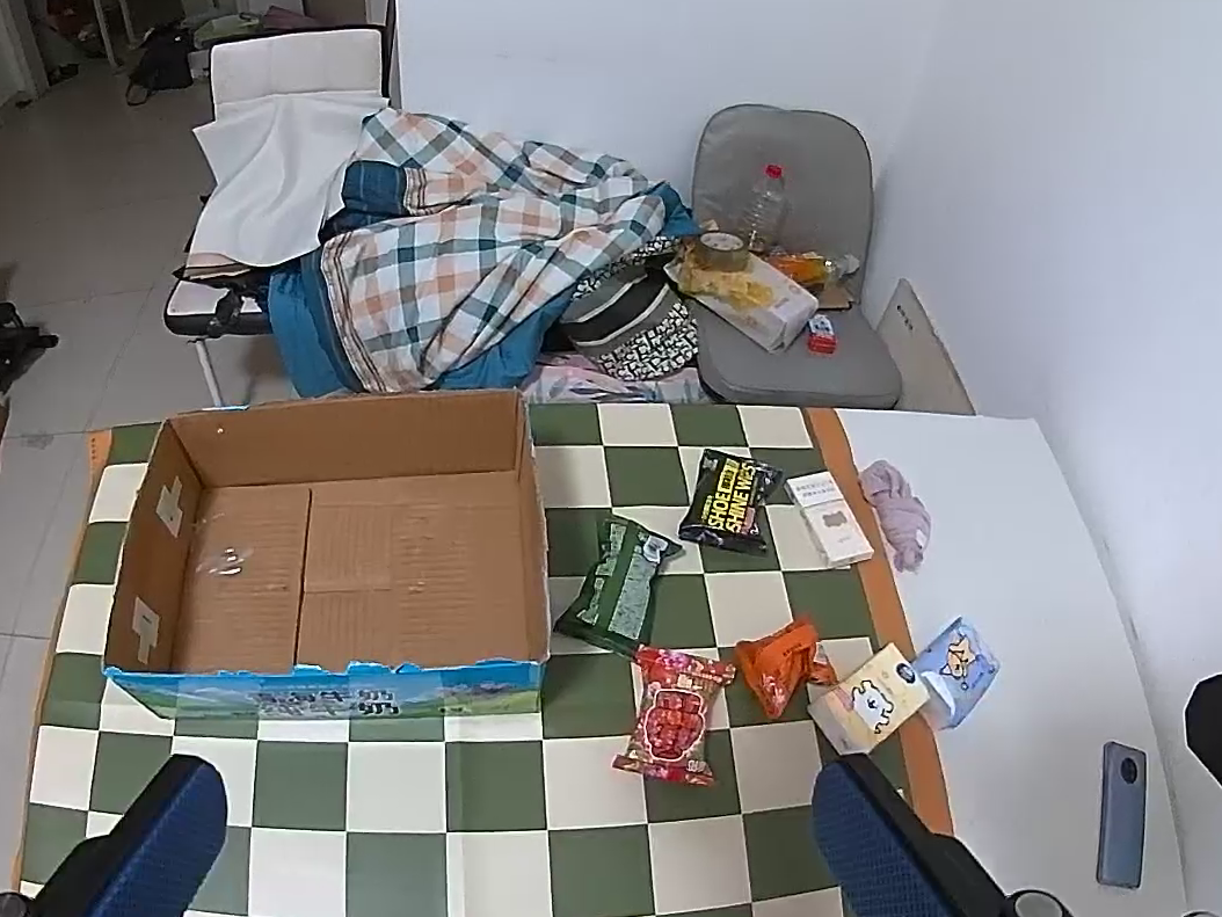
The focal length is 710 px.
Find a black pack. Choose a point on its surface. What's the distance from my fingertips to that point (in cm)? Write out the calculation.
Where the fingertips would meet: at (518, 735), depth: about 13.1 cm
Black pack: at (732, 502), depth: about 66.2 cm
Forward = object depth - fingertip depth = 66.2 - 13.1 = 53.1 cm
Right of the fingertips: about 20.4 cm
Down from the fingertips: about -8.0 cm
Distance = sqrt(forward^2 + right^2 + down^2) = sqrt(53.1^2 + 20.4^2 + (-8.0)^2) = 57.4 cm
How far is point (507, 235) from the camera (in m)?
1.14
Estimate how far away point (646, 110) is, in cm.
115.0
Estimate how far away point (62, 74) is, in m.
3.17
